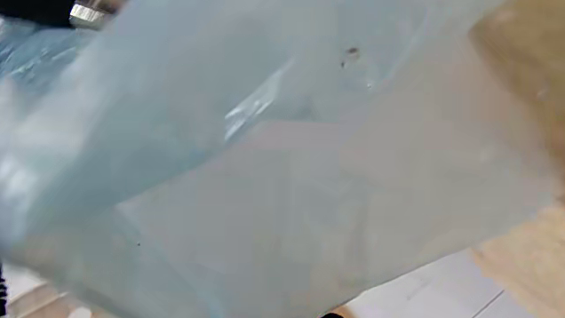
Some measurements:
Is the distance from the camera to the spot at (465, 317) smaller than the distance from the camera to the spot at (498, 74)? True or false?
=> false
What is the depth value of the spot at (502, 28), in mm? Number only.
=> 222
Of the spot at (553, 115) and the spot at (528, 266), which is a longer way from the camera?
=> spot at (528, 266)
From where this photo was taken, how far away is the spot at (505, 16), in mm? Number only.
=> 216
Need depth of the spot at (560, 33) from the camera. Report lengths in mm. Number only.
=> 195
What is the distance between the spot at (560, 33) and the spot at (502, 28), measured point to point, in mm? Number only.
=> 30
